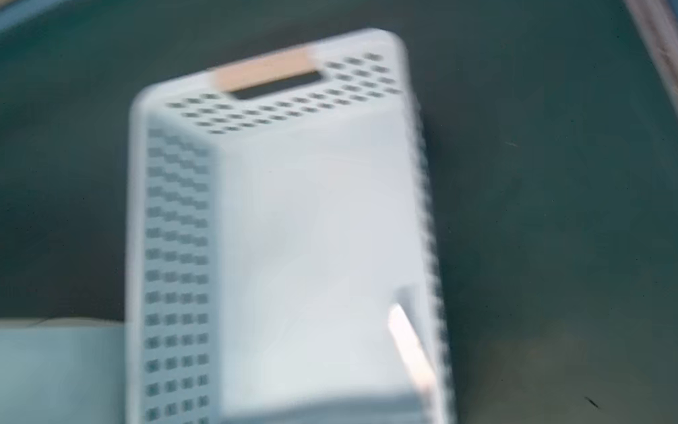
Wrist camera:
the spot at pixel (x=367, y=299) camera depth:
368 mm.
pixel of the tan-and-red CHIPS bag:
Not in frame.
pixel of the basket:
(x=171, y=265)
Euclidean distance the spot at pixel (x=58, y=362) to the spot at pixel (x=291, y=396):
162 mm.
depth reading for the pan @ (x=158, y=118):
No pan in view.
